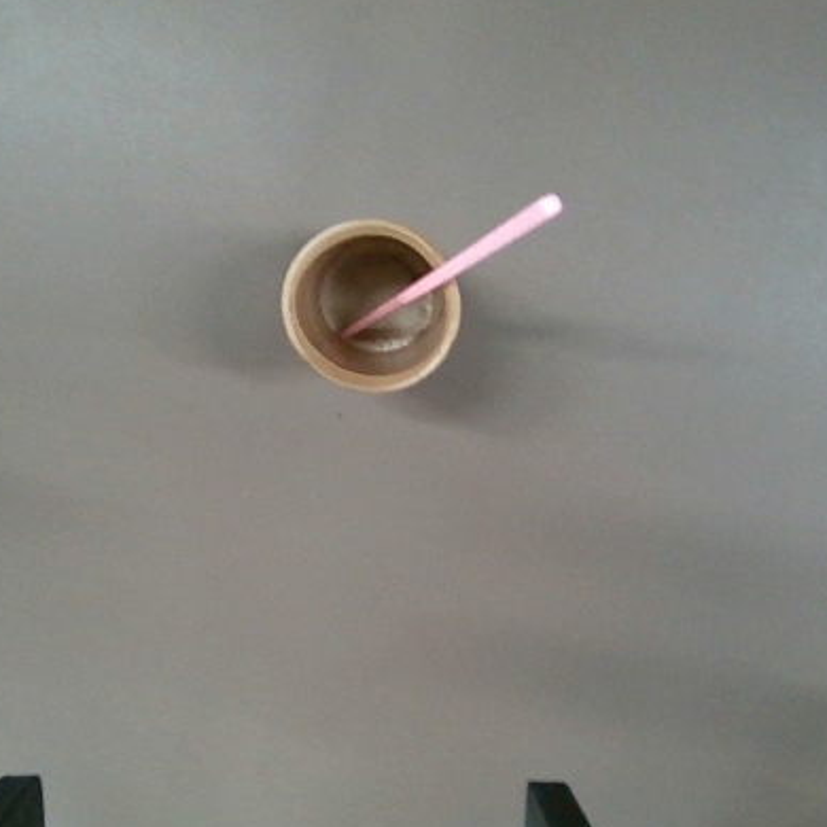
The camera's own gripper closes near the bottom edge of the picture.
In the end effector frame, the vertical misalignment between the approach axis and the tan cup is 161 mm up.
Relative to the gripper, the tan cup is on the right.
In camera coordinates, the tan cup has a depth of 490 mm.
